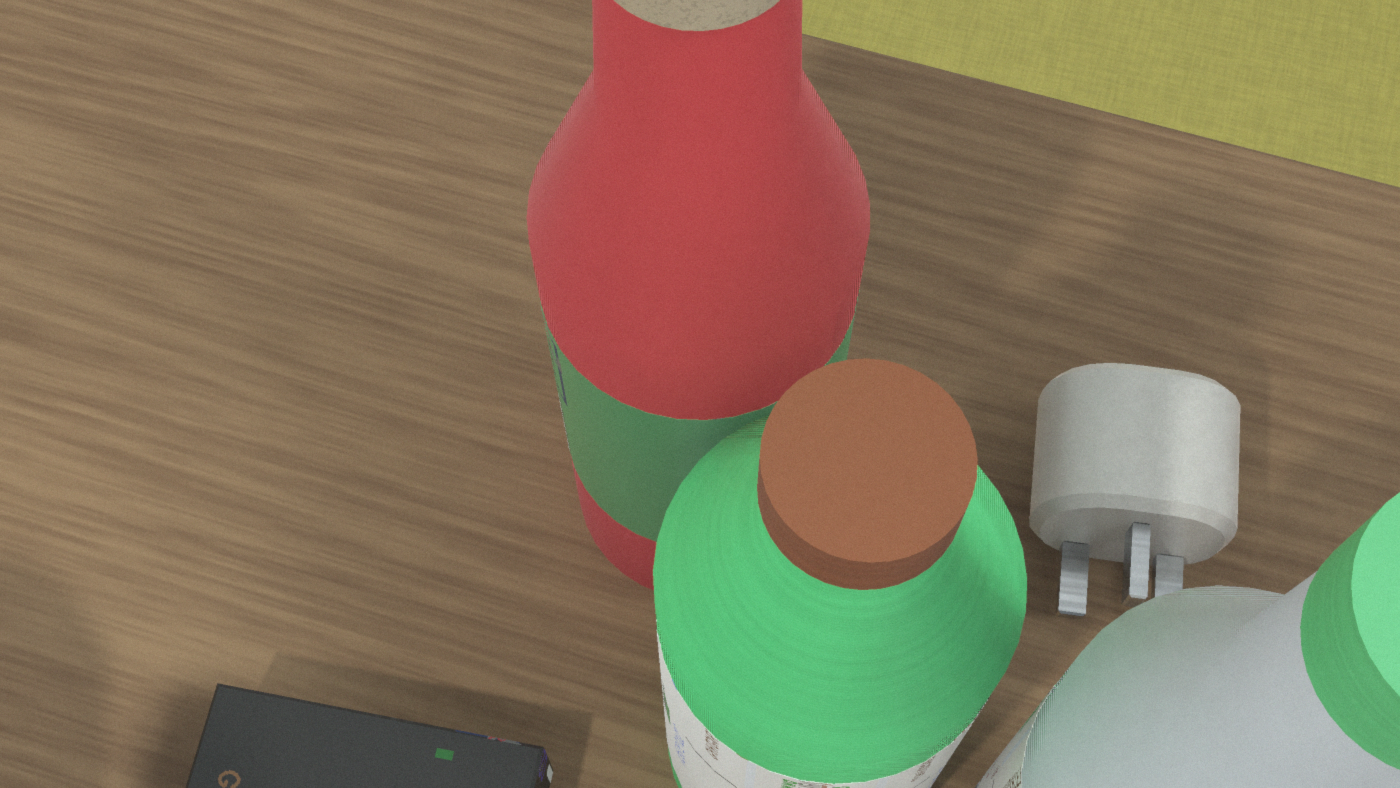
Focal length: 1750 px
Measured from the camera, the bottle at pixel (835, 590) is 10.0in away.
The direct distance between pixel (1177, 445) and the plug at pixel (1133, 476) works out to 0.5in.
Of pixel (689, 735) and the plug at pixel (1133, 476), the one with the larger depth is the plug at pixel (1133, 476).
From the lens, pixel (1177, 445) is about 15.4in away.
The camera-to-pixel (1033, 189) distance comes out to 18.3in.
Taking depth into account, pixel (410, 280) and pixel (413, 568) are 3.1in apart.
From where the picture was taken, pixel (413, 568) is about 16.7in away.
